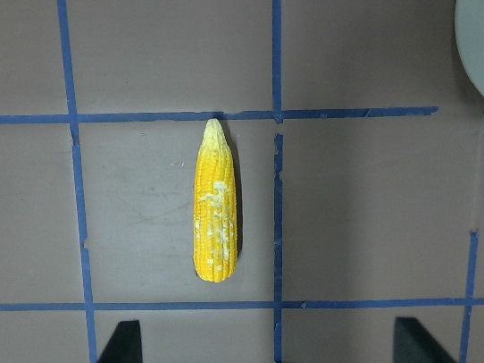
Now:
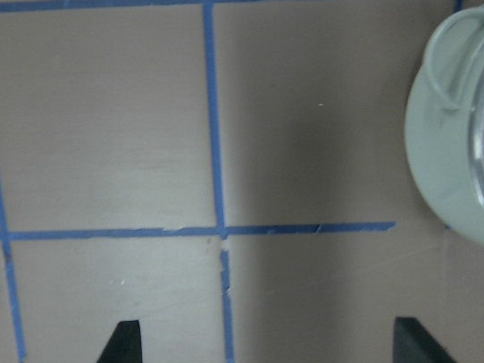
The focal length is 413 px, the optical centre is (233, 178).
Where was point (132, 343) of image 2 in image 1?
on the gripper
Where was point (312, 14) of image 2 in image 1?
out of view
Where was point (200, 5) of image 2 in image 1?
out of view
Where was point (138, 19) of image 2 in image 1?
out of view
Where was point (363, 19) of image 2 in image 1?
out of view
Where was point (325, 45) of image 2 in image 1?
out of view
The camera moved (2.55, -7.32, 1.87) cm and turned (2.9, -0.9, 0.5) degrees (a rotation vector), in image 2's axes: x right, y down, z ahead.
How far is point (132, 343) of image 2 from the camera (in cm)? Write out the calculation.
In image 1: it moves with the camera, so can't triangulate
Depth by eye ≈ 13.4 cm
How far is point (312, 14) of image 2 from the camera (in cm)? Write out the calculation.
In image 1: out of view, so can't triangulate
Depth by eye ≈ 43.2 cm
